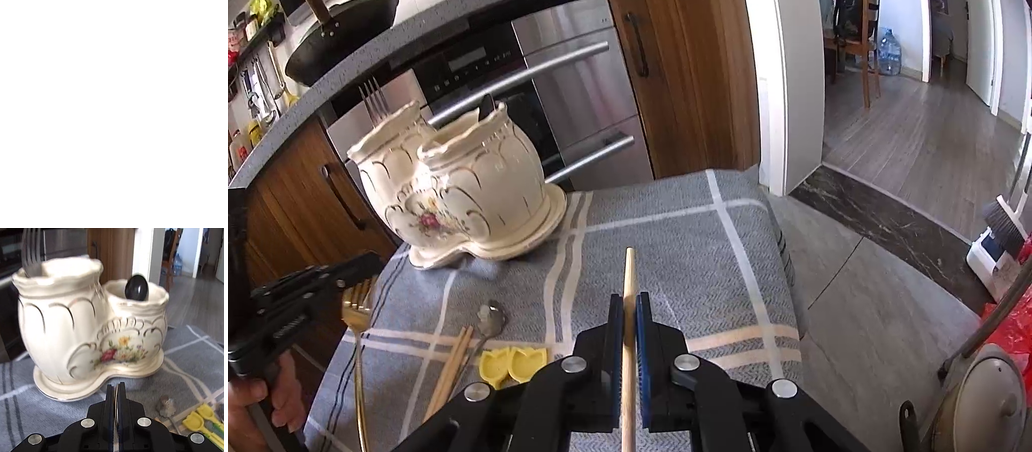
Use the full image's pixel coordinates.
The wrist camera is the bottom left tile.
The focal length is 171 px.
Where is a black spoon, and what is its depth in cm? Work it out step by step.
Location: (136, 287)
Edges: (125, 285), (148, 288)
Span in the image = sqrt((148 - 125)^2 + (288 - 285)^2) = 23 px
Real span ≈ 3.0 cm
Depth = focal length * real span / span in the image = 171 * 3.0 / 23 = 22.3 cm
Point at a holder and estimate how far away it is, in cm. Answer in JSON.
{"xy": [89, 333], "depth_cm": 14.6}
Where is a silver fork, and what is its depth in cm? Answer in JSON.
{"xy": [31, 247], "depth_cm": 13.0}
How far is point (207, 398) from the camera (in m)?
0.210
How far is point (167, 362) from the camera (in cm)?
26.7
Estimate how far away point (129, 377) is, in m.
0.217
